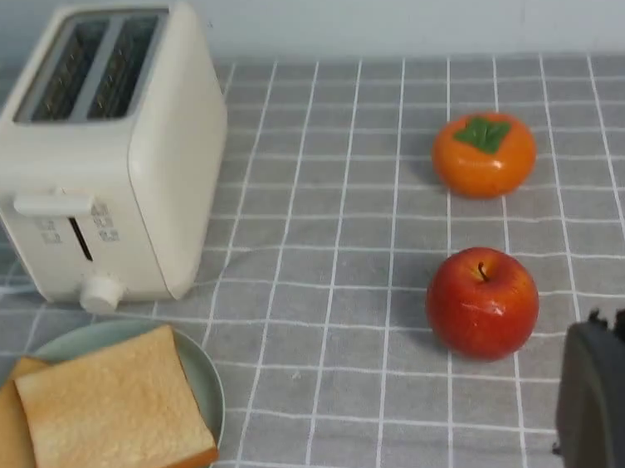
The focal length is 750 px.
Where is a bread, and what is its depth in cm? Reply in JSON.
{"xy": [117, 424], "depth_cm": 49.9}
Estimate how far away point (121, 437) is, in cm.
49.2
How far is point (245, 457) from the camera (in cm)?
52.9
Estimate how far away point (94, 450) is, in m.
0.488
